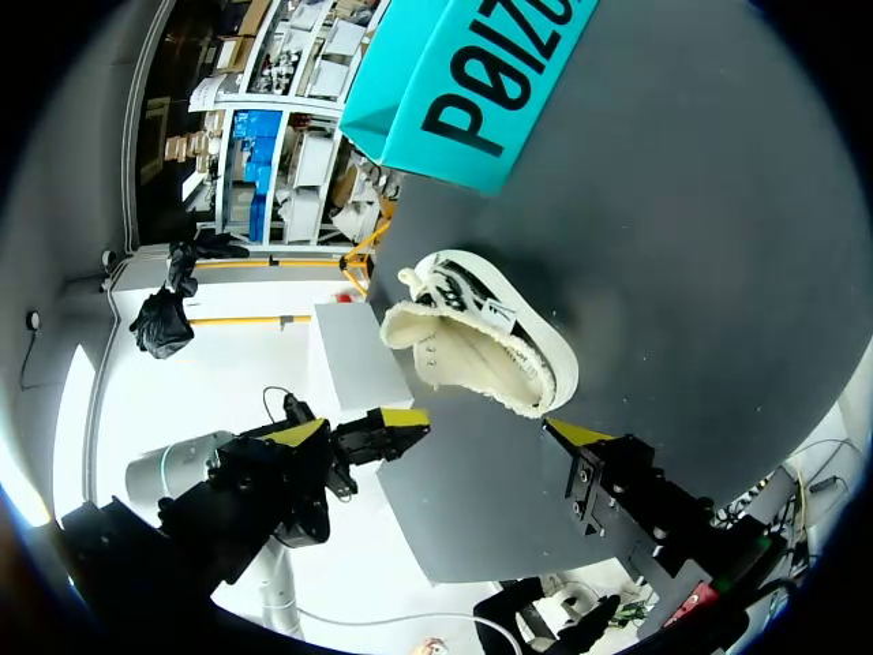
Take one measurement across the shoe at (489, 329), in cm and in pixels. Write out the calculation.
Physical size ≈ 12.4 cm
Edges: (434, 388), (521, 297)
Size in the image = √((521 − 434)² + (388 − 297)²) = 126 px
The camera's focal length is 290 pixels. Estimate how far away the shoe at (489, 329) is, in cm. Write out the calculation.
Distance = focal length × physical size / size in the image = 290 × 12.4 / 126 = 28.5 cm
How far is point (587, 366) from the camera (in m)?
0.241
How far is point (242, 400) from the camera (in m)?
1.443
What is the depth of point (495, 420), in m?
0.345
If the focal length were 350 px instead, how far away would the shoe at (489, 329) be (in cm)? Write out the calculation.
Distance = focal length × physical size / size in the image = 350 × 12.4 / 126 = 34.4 cm
